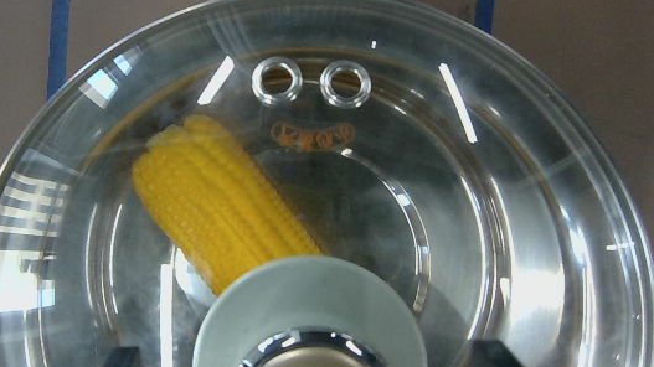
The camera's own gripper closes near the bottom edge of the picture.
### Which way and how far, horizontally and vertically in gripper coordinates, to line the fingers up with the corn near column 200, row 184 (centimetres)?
left: 4, then up: 4

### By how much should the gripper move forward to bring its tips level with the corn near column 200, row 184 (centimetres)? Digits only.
9

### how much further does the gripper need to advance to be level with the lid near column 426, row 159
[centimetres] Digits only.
12

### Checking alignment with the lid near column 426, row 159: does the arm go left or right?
right

